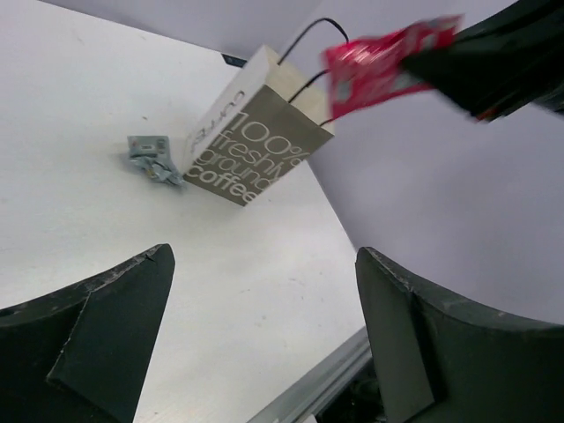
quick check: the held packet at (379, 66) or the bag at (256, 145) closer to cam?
held packet
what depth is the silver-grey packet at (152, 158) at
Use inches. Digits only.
20.0
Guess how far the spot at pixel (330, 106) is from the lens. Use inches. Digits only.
13.0
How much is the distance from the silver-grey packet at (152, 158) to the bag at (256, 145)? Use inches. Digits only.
6.1
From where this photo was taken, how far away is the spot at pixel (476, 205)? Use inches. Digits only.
26.8
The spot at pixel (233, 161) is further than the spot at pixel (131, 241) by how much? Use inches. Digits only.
2.9
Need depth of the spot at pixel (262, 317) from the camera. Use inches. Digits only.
21.1
